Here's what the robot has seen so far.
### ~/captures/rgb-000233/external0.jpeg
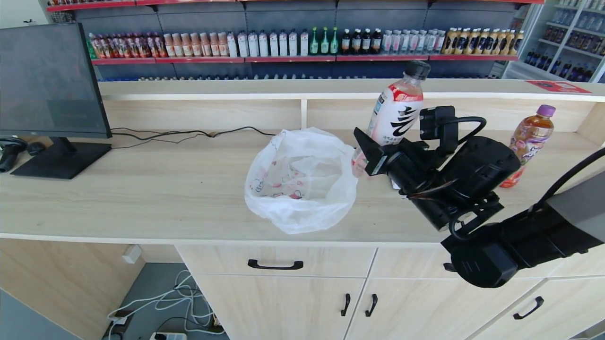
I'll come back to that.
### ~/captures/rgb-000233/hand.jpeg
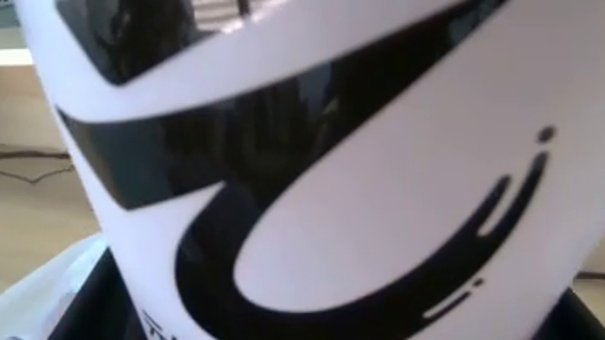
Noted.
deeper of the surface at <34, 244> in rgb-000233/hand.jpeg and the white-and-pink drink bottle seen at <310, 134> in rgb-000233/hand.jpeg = the surface at <34, 244> in rgb-000233/hand.jpeg
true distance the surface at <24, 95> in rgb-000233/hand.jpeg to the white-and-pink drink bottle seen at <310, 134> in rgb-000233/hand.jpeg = 80 cm
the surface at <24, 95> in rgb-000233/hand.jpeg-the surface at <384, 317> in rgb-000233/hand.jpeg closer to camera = the surface at <384, 317> in rgb-000233/hand.jpeg
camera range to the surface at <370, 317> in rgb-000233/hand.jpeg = 6 cm
